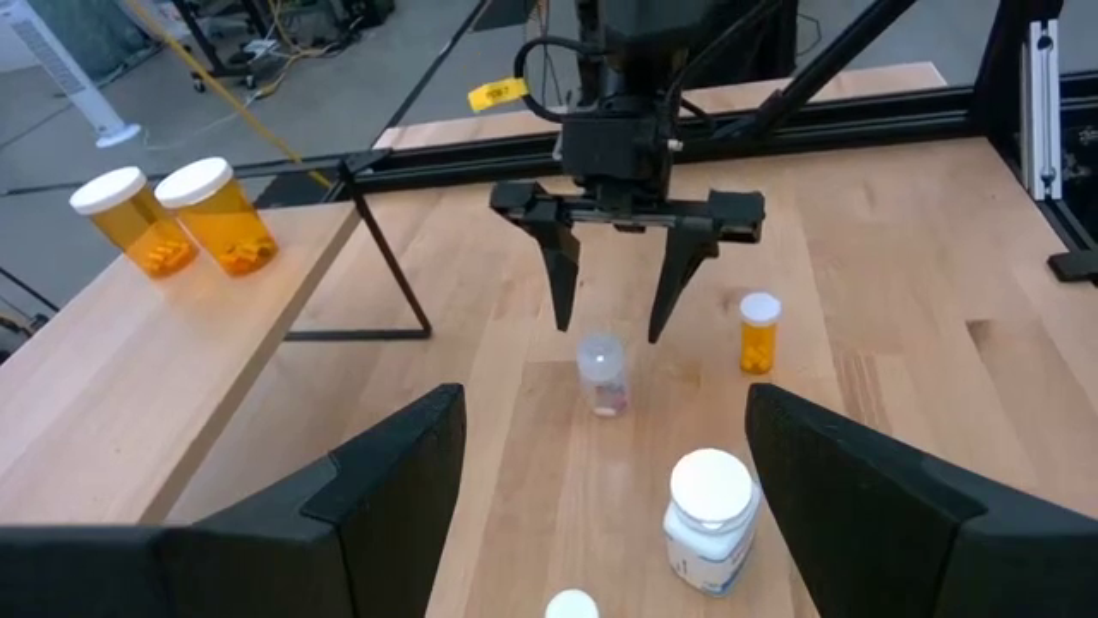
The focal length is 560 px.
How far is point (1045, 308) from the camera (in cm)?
39.1
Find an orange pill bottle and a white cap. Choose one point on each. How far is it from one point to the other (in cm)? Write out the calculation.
Orange pill bottle: pixel (199, 191), depth ~ 32.9 cm
White cap: pixel (120, 182), depth ~ 35.9 cm
Difference in the image plane ~ 7.2 cm
Depth difference = 35.9 - 32.9 = 3.0 cm
Straight-line distance = sqrt(difference in the image plane**2 + depth difference**2) = sqrt(7.2**2 + 3.0**2) = 7.8 cm
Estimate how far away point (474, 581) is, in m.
0.340
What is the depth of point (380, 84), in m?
3.328
